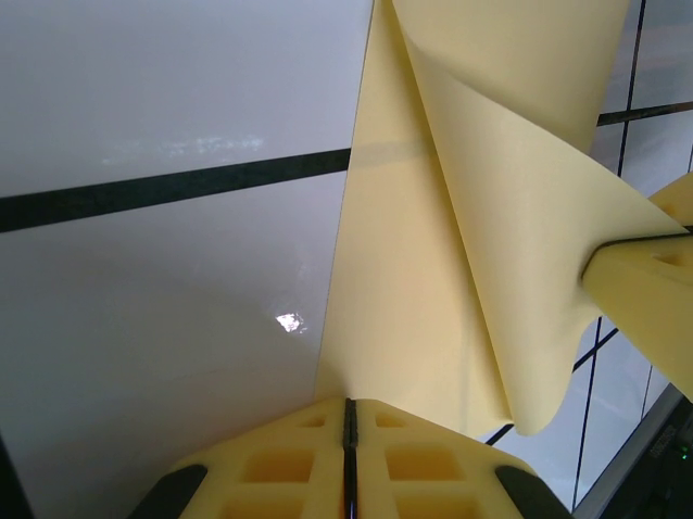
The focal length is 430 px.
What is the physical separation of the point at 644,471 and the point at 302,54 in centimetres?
37.6

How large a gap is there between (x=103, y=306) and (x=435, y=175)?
0.230 feet

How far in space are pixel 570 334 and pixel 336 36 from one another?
10.1 centimetres

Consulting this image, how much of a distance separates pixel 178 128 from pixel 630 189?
0.090m

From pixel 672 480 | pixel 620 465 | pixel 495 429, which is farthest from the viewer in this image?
pixel 672 480

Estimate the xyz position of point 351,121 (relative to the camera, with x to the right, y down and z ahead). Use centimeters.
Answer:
(0.1, -2.5, 7.9)

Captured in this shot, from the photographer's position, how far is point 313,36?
7.1cm

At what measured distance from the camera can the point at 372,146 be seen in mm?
83

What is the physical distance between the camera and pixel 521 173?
0.276 feet

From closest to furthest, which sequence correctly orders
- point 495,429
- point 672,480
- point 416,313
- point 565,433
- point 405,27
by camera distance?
point 405,27 < point 416,313 < point 495,429 < point 565,433 < point 672,480

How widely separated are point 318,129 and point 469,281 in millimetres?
62

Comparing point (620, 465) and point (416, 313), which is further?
point (620, 465)

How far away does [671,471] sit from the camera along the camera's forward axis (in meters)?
0.315

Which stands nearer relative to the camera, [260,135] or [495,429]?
[260,135]

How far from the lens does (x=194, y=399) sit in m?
0.071

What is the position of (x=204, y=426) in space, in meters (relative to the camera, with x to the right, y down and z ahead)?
(-0.024, 0.029, 0.073)

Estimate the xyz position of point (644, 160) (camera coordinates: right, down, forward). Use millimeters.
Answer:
(128, -43, 184)

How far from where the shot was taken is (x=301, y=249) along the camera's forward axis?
0.256 ft

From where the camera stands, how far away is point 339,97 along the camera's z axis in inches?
3.00

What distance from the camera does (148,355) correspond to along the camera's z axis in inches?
2.52

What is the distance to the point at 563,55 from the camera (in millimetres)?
121

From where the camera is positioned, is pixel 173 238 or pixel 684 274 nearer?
pixel 173 238

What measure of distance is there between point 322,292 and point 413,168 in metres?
0.033
